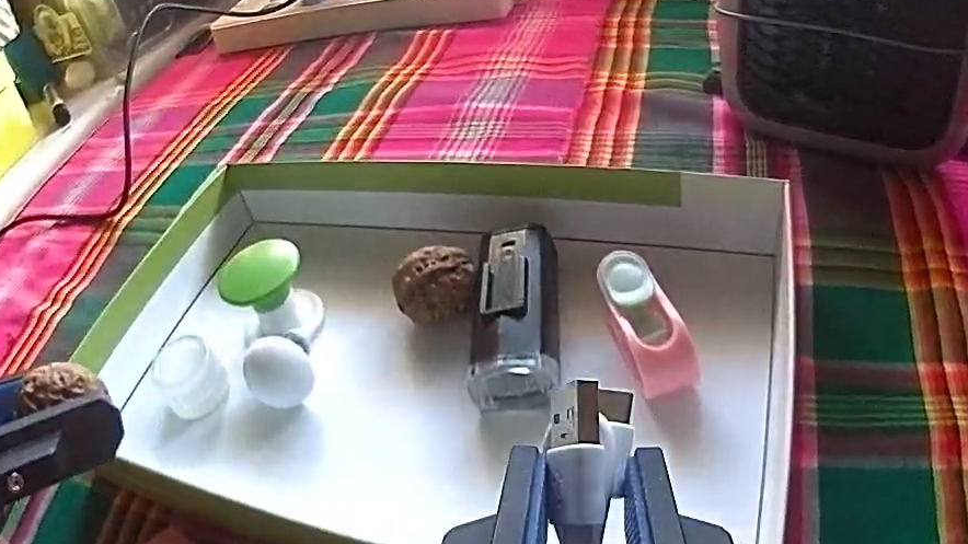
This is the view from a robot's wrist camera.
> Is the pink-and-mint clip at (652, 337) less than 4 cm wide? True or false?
True.
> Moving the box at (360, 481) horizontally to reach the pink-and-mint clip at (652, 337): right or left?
Right.
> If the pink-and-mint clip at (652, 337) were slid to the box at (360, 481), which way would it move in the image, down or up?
Down.
